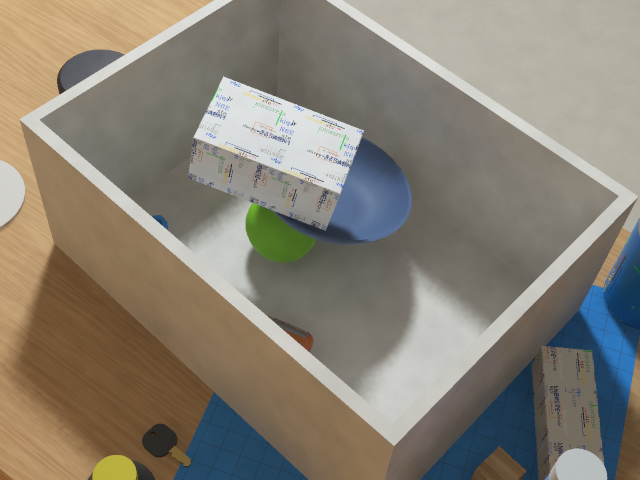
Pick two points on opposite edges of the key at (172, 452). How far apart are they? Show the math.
Actual size ≈ 4.5 cm
Edge pixels: (149, 429), (186, 466)
Size in the image = √((186 − 149)² + (466 − 429)²) = 52 px
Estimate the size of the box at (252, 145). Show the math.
Actual size ≈ 12.3 cm
Edge pixels: (200, 125), (345, 180)
Size in the image = √((345 − 200)² + (180 − 125)²) = 155 px
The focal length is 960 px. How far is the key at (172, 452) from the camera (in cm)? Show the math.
Distance = focal length × actual size / size in the image = 960 × 4.5 / 52 = 83.1 cm
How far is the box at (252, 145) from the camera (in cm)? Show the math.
Distance = focal length × actual size / size in the image = 960 × 12.3 / 155 = 76.2 cm
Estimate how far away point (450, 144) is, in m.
0.879
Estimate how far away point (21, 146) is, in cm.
98.2
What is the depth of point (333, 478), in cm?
74.7
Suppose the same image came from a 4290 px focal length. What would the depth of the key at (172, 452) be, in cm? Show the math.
Distance = focal length × actual size / size in the image = 4290 × 4.5 / 52 = 371.2 cm
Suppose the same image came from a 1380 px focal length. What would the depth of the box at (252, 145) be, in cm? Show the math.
Distance = focal length × actual size / size in the image = 1380 × 12.3 / 155 = 109.5 cm
